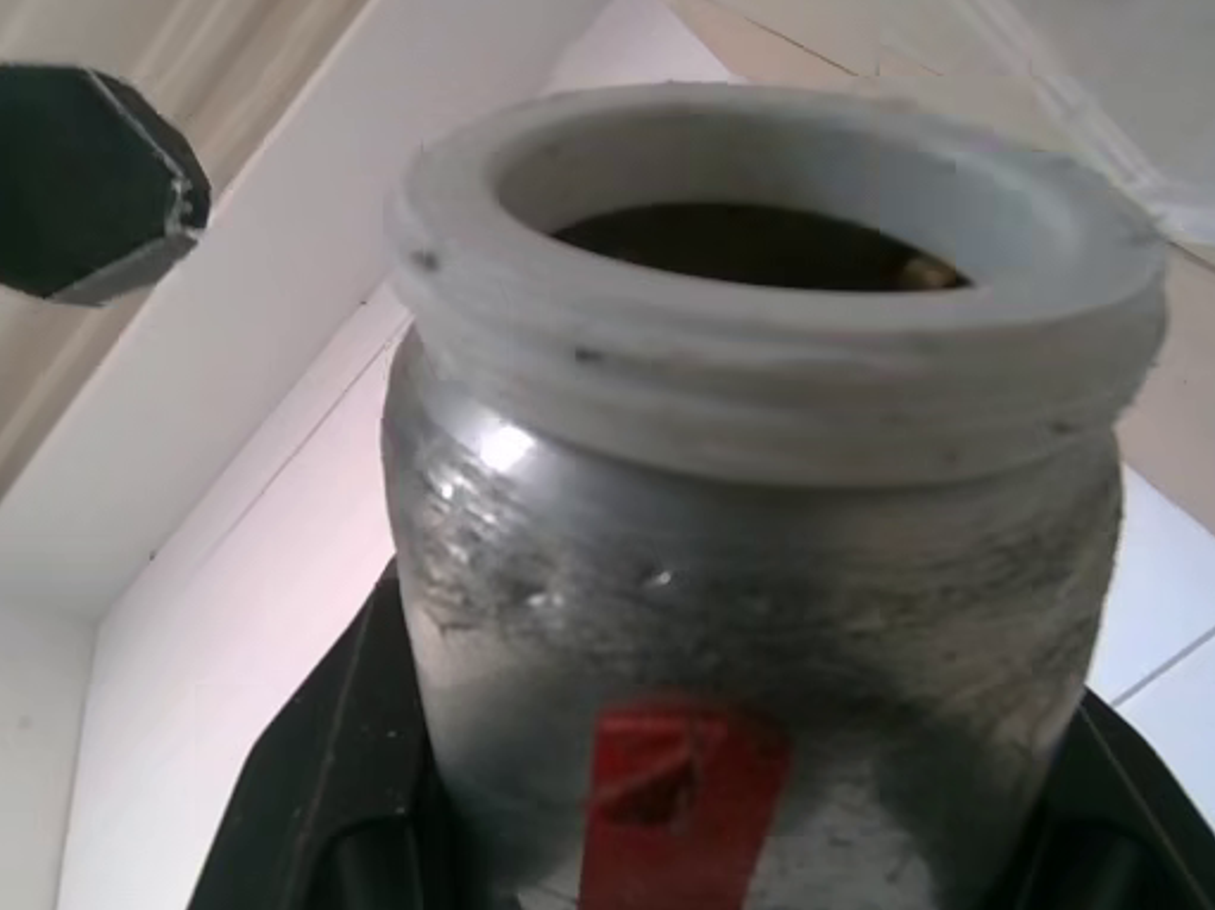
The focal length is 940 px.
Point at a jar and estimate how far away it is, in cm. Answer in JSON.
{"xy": [764, 640], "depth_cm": 5.3}
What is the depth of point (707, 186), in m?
0.063
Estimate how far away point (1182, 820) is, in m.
0.062
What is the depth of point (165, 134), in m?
0.134
